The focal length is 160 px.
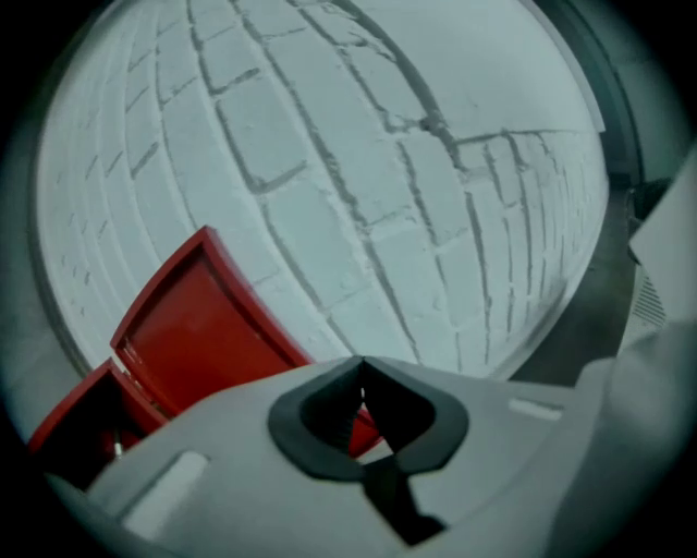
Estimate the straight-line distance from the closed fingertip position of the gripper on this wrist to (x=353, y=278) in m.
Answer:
0.060

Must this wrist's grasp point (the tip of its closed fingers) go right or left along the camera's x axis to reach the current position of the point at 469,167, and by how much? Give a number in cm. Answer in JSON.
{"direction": "right", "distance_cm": 11.9}

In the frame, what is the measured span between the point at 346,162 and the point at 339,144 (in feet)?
0.056

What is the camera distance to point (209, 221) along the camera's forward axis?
0.103m

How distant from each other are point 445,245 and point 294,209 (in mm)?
144

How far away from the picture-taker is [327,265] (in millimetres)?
132

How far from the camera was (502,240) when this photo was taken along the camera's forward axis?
0.535 feet

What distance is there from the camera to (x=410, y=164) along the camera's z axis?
124 millimetres

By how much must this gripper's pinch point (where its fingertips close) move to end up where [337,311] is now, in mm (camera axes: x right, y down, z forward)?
(-20, -23, 34)

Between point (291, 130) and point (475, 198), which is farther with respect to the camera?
point (475, 198)

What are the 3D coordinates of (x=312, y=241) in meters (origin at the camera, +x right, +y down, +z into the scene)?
(-0.030, -0.028, 0.125)

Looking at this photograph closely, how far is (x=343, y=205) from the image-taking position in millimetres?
123

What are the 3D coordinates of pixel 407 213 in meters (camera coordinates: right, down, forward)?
(0.050, -0.056, 0.135)

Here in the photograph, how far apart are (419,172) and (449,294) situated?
0.130 m

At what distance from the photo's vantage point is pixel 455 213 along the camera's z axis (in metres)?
0.143

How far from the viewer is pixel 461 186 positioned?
5.41 inches

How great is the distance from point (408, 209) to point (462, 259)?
8.5 cm

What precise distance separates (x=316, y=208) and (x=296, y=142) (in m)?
0.057

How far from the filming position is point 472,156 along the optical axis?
0.427ft

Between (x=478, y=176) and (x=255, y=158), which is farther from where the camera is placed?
(x=478, y=176)

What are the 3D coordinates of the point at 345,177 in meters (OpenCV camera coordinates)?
(-0.004, -0.079, 0.117)

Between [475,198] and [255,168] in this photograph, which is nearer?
[255,168]

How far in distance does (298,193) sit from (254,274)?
0.237 feet

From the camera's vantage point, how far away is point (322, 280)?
0.135m
